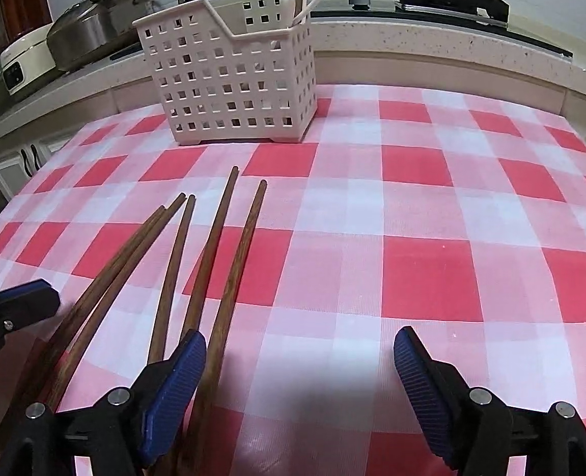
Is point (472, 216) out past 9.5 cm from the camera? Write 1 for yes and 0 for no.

1

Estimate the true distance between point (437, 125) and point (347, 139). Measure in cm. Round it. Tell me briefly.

Close to 10 cm.

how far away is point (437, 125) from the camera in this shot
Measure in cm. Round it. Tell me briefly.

About 29 cm.

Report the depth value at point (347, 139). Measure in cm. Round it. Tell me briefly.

Around 28 cm.

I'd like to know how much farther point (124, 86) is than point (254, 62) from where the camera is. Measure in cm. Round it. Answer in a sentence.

Depth difference is 21 cm.

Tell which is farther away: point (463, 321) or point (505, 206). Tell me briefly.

Point (505, 206).

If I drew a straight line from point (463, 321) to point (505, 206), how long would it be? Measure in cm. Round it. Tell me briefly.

Looks like 11 cm.

